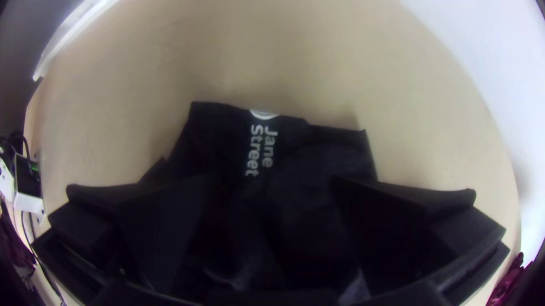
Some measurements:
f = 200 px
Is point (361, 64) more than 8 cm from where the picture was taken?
yes
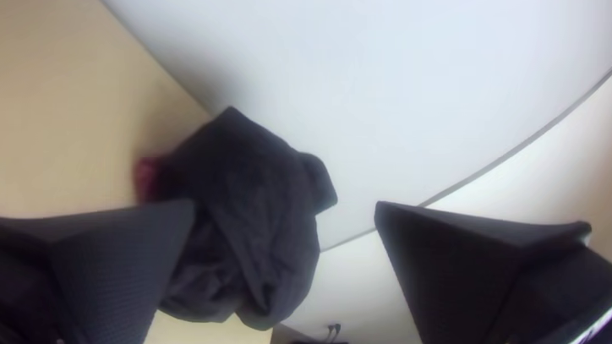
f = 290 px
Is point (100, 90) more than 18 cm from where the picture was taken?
yes
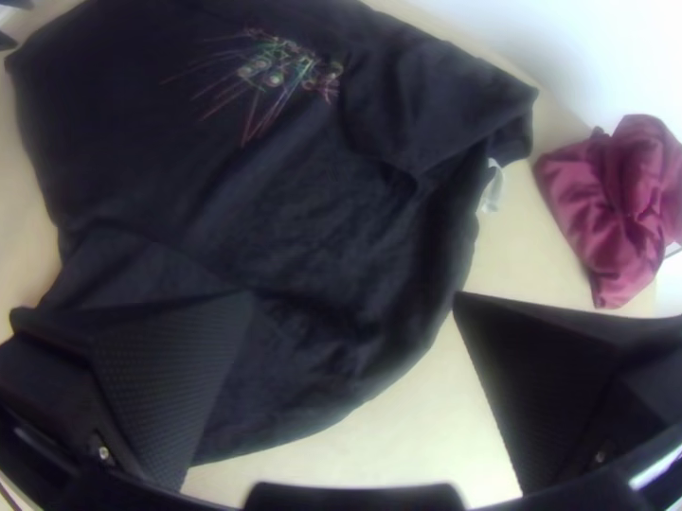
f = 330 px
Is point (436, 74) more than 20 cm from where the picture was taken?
yes
